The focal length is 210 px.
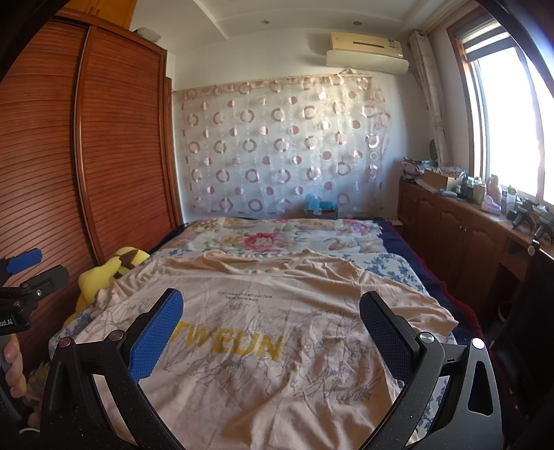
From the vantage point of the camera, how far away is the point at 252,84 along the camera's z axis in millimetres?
1828

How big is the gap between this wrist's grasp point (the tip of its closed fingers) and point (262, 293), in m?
0.260

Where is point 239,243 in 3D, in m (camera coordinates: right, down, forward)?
(-0.191, 0.082, 1.273)

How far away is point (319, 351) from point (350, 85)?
89.91 inches

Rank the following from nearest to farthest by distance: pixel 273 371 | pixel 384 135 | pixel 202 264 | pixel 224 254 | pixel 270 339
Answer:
1. pixel 273 371
2. pixel 270 339
3. pixel 202 264
4. pixel 224 254
5. pixel 384 135

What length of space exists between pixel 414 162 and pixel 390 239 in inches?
42.23

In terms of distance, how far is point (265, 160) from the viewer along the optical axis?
2086 millimetres

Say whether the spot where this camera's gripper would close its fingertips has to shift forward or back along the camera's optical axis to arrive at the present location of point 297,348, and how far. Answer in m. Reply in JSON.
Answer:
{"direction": "forward", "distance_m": 0.123}

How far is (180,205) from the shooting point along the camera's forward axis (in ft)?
7.792

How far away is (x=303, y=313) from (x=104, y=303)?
388 millimetres

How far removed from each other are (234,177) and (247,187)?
17.1 cm

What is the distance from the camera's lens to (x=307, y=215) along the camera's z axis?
2.044 metres

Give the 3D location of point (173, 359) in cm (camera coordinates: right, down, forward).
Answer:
(-13.4, 18.0, 23.2)

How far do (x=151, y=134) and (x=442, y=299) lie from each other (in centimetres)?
174.9

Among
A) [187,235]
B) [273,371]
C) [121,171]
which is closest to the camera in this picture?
[273,371]

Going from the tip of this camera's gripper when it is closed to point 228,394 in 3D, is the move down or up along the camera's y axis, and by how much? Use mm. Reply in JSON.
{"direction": "down", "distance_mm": 154}

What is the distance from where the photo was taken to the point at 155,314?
7.9cm

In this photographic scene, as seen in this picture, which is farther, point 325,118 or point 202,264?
point 325,118

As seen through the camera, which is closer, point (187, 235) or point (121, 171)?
point (121, 171)

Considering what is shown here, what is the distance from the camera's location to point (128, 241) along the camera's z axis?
0.963 meters

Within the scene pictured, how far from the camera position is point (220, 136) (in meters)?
2.045

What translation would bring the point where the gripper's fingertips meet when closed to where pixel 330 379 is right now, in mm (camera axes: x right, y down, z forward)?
(68, 139, 68)

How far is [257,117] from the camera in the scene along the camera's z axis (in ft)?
6.374

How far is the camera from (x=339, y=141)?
1916 mm

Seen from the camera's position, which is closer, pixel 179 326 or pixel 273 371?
pixel 273 371

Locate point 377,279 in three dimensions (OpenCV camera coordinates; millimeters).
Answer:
(210, 98, 377)

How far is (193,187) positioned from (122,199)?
4.590 ft
